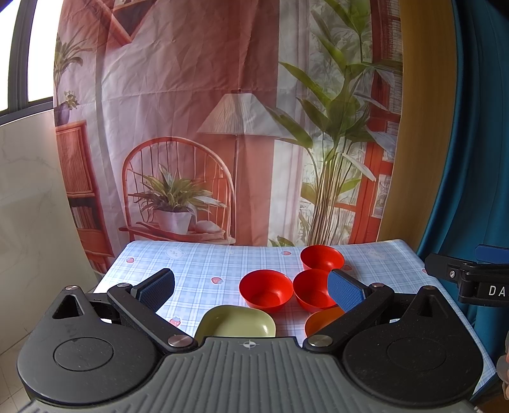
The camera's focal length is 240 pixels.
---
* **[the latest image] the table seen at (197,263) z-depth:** 60.7 cm
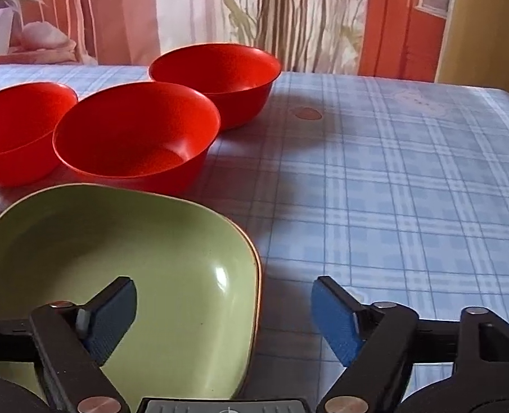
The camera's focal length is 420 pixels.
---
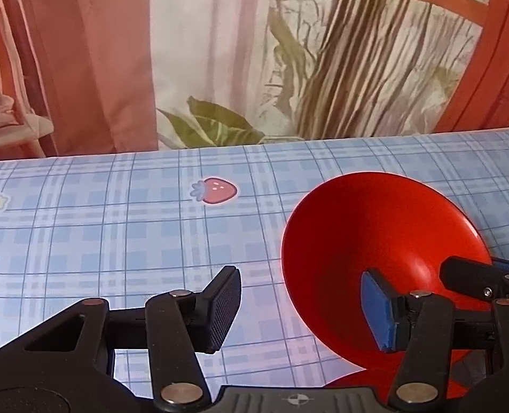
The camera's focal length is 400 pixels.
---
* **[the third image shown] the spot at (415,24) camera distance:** 27.9 cm
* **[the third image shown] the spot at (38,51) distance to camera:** 27.9 cm
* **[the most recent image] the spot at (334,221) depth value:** 20.1 cm
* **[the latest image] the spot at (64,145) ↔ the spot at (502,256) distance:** 39.4 cm
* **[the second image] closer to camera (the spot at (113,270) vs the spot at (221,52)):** the spot at (113,270)
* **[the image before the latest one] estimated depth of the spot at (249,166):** 32.7 cm
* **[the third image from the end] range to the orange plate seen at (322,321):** 42.3 cm
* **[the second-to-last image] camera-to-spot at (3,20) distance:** 55.9 cm
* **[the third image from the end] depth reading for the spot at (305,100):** 57.6 cm
